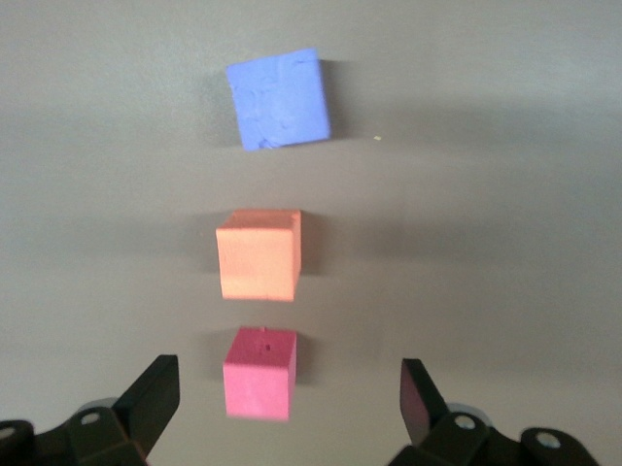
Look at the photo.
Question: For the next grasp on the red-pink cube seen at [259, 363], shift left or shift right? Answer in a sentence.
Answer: In this image, the red-pink cube seen at [259, 363] sits on the gripper's left.

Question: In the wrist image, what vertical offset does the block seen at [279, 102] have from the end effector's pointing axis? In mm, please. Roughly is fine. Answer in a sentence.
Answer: The gripper's vertical error to the block seen at [279, 102], expressed in its own frame, is 146 mm up.

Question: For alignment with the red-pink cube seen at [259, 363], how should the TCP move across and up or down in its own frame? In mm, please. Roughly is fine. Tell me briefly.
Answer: Shift 39 mm left and 68 mm down.

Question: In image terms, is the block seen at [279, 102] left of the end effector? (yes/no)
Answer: Yes

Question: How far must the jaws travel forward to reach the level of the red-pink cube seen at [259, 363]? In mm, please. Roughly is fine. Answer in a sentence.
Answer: Moving straight along its axis, the tool tip reaches the level of the red-pink cube seen at [259, 363] after 171 mm.

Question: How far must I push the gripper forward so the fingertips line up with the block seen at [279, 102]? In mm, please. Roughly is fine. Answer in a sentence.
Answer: Depth-wise, along the approach, the block seen at [279, 102] lies in front of the fingers by 108 mm.

